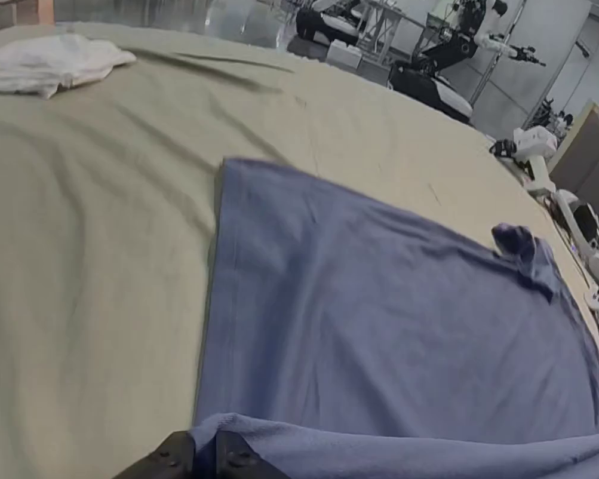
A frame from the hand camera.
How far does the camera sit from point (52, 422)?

137 mm

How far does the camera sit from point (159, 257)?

248 mm

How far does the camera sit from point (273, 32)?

3366 mm

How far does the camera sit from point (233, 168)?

358 mm

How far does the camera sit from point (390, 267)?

344 mm

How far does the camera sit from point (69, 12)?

2689 mm

